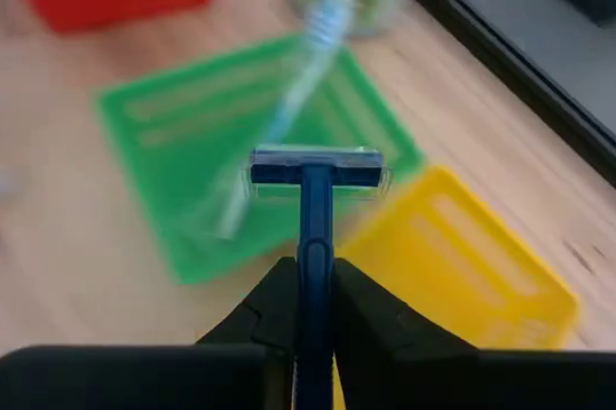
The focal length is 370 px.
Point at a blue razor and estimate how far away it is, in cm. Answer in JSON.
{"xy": [316, 197], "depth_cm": 10.3}
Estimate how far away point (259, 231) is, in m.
0.238
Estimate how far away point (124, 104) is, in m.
0.202
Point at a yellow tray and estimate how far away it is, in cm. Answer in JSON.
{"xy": [476, 266], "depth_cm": 23.3}
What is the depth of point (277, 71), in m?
0.245
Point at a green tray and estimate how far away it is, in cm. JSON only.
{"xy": [227, 160], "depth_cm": 25.0}
